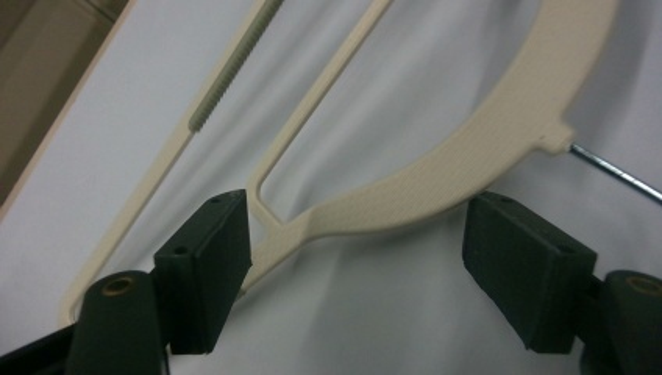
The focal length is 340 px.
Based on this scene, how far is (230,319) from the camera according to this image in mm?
133

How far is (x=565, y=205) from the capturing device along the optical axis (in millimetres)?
102

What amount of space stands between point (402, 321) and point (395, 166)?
0.185ft

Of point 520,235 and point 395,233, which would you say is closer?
point 520,235

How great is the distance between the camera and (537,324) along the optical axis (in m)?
0.07

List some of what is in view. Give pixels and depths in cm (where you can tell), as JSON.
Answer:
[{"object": "hanger", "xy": [437, 188]}, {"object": "metal hook", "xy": [612, 171], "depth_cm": 9.9}]

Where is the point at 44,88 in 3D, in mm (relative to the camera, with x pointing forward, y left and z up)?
(1347, 1149, 399)

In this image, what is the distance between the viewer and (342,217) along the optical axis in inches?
4.86

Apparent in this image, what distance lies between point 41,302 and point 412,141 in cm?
24.4

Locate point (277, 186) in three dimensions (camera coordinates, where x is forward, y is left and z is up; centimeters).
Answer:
(15.6, 2.5, 0.0)

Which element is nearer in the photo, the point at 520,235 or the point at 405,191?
the point at 520,235

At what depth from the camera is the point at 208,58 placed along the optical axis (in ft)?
0.76

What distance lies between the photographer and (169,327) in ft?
0.24

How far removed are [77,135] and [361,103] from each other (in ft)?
0.86

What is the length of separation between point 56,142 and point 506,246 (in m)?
0.37

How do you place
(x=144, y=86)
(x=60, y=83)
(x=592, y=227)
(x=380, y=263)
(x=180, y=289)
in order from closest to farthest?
(x=180, y=289) → (x=592, y=227) → (x=380, y=263) → (x=144, y=86) → (x=60, y=83)

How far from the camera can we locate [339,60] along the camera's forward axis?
17.0cm

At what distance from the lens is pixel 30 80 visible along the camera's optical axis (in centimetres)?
130.7
